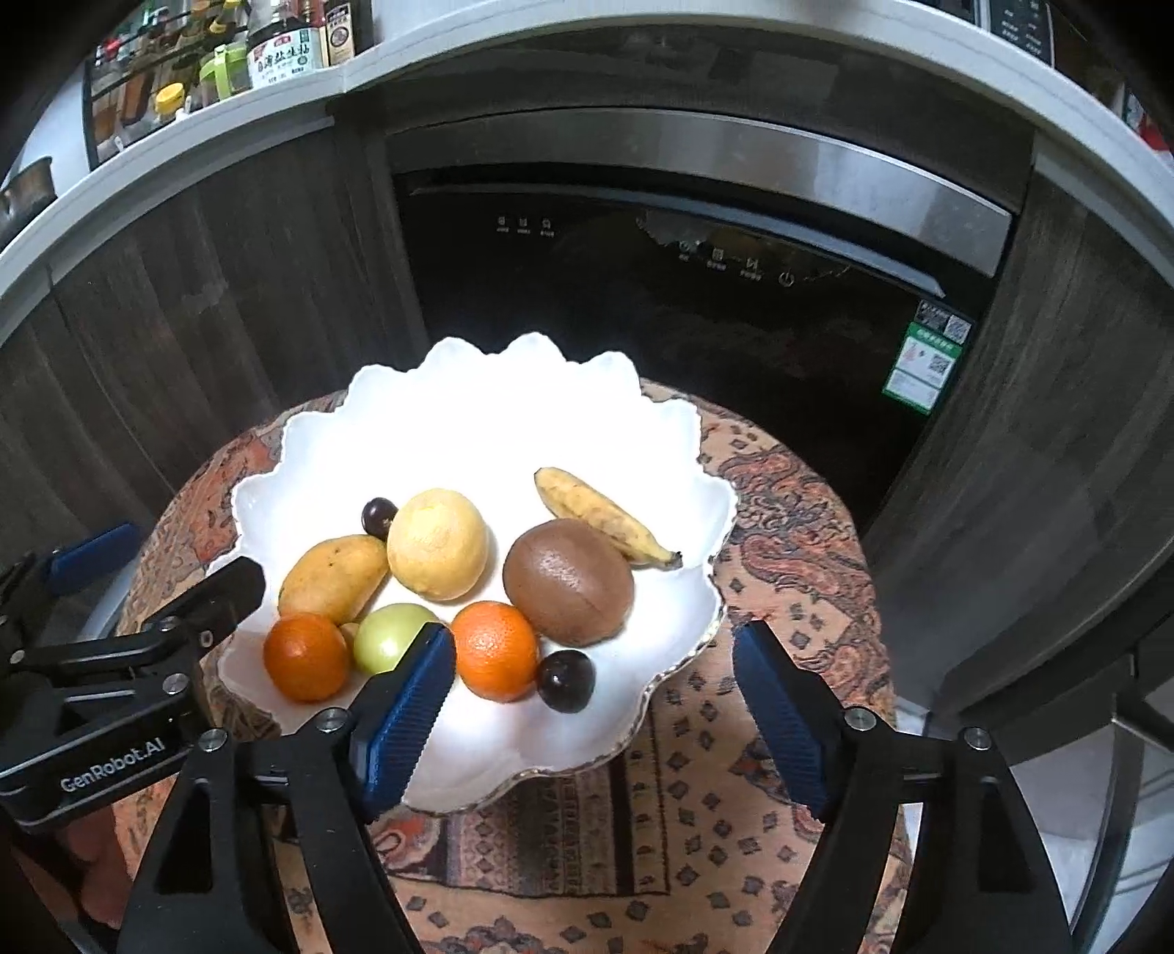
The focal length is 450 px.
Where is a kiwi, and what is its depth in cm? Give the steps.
Location: (564, 574)
Edges: (525, 533), (615, 632)
Size in pixels = √((615 − 525)² + (632 − 533)²) = 134 px
Actual size ≈ 6.2 cm
Depth = focal length × actual size / size in pixels = 450 × 6.2 / 134 = 20.8 cm
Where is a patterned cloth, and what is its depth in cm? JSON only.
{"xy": [679, 846], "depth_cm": 16.2}
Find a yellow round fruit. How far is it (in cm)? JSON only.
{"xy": [438, 538], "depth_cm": 21.0}
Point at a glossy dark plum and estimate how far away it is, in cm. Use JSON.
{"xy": [564, 674], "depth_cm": 18.6}
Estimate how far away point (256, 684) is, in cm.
15.8
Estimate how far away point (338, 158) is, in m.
0.346
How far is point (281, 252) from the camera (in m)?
0.358
